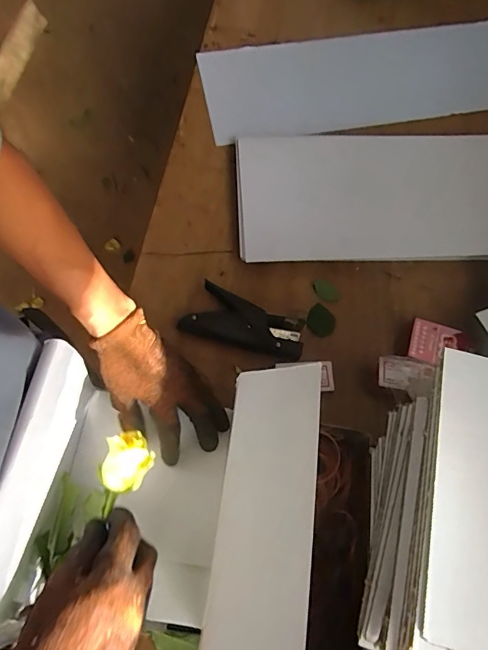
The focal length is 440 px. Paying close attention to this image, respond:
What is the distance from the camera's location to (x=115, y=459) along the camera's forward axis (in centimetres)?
36.8

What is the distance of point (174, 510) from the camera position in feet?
1.47

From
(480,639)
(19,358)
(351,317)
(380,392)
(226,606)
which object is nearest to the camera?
(480,639)

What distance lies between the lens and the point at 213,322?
559 millimetres

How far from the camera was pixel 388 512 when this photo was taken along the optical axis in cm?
30.4

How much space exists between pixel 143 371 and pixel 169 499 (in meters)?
0.14

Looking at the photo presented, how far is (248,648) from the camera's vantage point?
0.27 m

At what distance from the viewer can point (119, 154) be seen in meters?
2.00

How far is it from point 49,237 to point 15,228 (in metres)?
0.03

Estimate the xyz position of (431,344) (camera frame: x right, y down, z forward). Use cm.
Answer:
(23.5, 2.5, 55.3)

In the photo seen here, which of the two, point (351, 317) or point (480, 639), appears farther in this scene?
point (351, 317)

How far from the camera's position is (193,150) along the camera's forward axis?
2.306ft

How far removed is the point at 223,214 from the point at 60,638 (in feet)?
1.72

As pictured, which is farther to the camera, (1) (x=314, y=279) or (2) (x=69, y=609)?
(1) (x=314, y=279)

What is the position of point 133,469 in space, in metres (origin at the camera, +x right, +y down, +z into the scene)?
(-0.092, 0.120, 0.367)

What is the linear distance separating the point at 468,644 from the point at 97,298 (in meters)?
0.37

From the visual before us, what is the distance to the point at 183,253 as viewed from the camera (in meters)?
0.61

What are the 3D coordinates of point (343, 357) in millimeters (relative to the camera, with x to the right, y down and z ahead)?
(125, 40, 556)

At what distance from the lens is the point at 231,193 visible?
2.159ft

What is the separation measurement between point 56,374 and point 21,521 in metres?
0.11

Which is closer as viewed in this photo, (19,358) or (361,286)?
(19,358)

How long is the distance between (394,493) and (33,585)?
0.34 meters

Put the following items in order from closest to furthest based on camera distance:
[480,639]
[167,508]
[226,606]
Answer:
[480,639], [226,606], [167,508]
